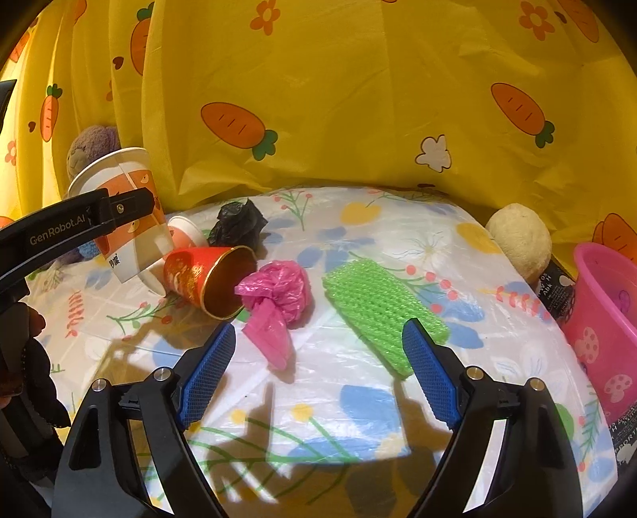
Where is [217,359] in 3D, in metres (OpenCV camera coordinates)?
(-0.042, 0.042, 0.093)

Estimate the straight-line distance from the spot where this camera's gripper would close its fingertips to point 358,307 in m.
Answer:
0.070

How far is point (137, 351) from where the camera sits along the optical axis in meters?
0.181

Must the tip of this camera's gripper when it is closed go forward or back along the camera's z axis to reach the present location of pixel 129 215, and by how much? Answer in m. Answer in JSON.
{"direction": "back", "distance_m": 0.019}

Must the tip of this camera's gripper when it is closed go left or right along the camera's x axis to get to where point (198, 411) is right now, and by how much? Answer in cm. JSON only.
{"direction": "left", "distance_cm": 4.4}

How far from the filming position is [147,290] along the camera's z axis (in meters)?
0.259

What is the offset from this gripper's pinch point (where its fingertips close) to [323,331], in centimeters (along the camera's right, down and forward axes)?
(0.5, 2.3, 7.3)

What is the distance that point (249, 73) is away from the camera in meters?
0.331

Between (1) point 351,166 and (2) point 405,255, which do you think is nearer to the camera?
(2) point 405,255

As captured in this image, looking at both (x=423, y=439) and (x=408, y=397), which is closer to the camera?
(x=423, y=439)

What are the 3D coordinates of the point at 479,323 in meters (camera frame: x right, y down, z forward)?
(0.152, 0.058, 0.187)

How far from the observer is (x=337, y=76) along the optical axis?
274 mm

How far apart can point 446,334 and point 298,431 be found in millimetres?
121

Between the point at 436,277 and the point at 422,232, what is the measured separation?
0.084 metres

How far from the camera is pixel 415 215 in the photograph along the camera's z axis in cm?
33.2

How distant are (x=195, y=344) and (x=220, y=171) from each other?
345 mm

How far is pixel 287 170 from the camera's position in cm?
42.8

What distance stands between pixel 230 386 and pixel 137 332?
0.133 m

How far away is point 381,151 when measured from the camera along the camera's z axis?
1.118 ft

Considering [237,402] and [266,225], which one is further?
[266,225]

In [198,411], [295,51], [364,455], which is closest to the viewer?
[198,411]

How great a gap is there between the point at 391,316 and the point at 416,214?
0.708 feet

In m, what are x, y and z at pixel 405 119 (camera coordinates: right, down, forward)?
(0.125, -0.199, 0.289)

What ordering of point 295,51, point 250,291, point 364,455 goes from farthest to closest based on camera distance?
point 295,51 → point 250,291 → point 364,455

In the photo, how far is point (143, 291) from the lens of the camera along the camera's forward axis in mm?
258

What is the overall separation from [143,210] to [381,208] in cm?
31.7

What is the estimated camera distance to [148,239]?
133 mm
